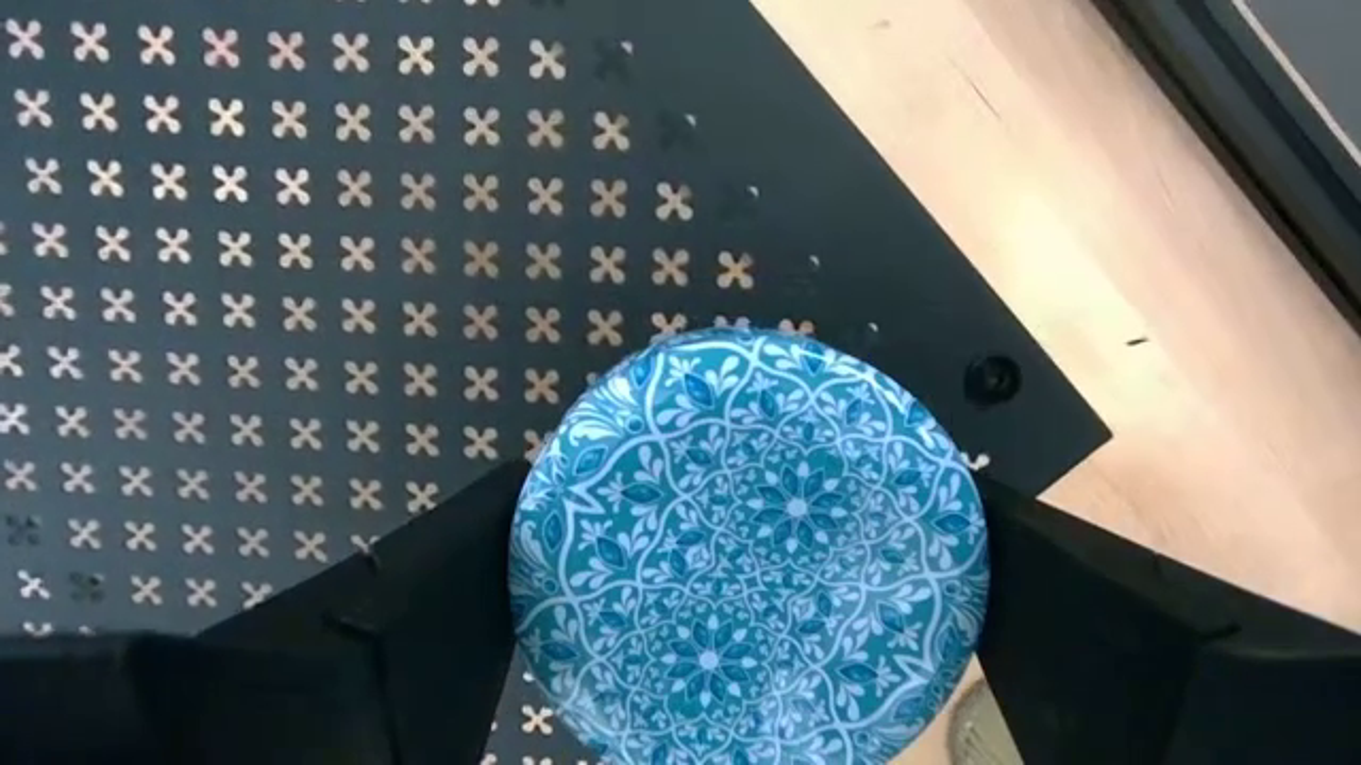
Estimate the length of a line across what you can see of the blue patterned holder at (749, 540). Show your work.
Actual size ≈ 5.9 cm
Edges: (511, 546), (987, 546)
Apparent size = 987 - 511 = 476 px
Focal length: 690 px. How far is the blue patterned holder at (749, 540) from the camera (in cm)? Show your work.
Distance from the camera = focal length · actual size / apparent size = 690 · 5.9 / 476 = 8.6 cm
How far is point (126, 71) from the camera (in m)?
0.12
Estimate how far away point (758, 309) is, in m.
0.12
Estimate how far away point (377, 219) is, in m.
0.12
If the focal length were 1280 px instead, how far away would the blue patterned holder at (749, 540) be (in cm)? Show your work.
Distance from the camera = focal length · actual size / apparent size = 1280 · 5.9 / 476 = 15.9 cm
